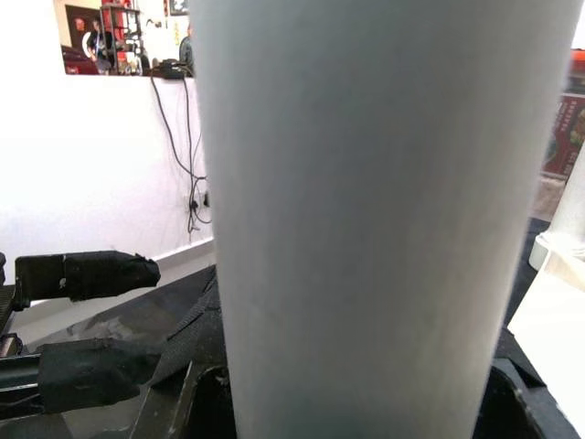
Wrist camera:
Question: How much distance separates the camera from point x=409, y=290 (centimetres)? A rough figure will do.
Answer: 5

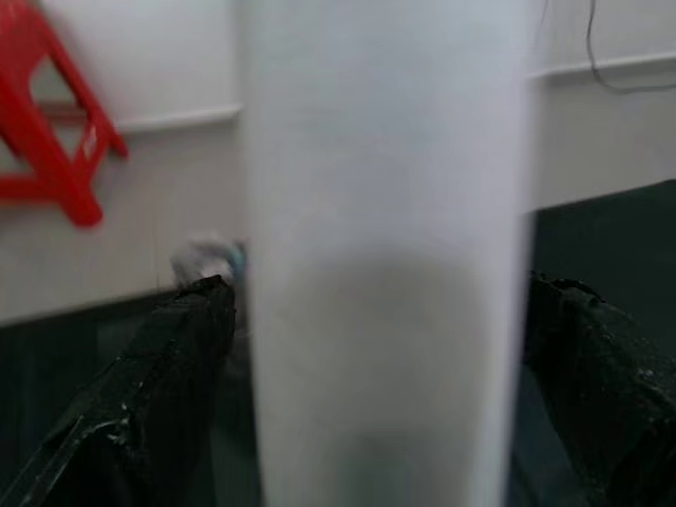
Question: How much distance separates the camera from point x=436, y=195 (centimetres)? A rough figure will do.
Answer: 7

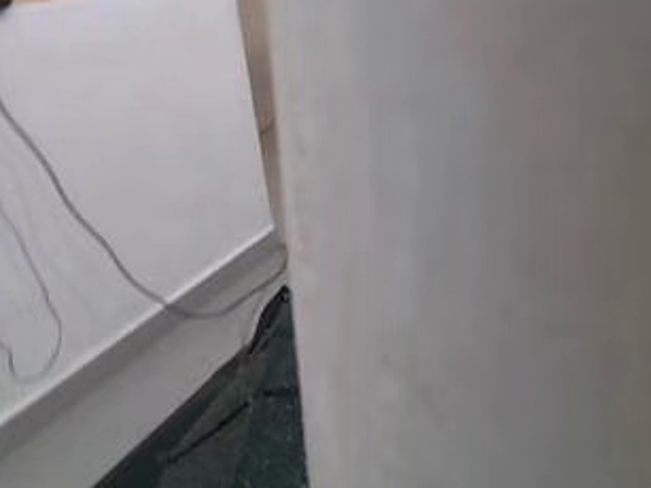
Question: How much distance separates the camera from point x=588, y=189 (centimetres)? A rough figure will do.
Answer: 5

